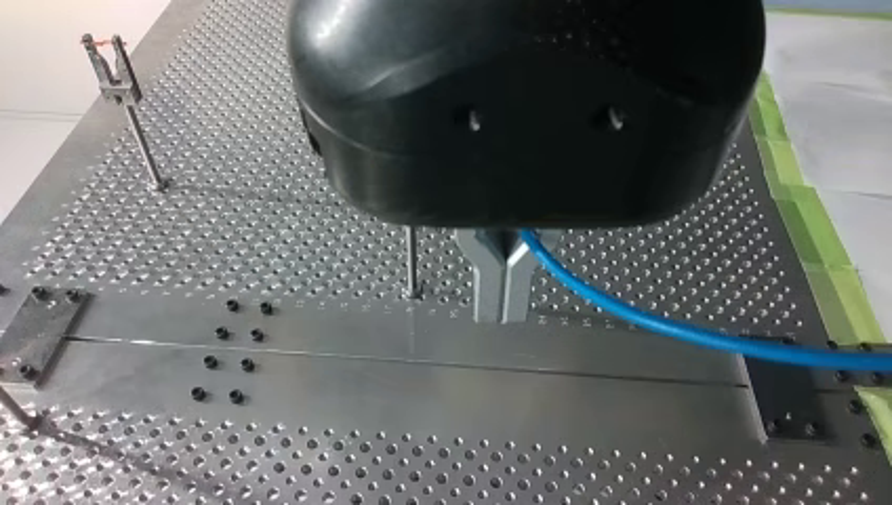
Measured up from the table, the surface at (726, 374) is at 0.0cm.
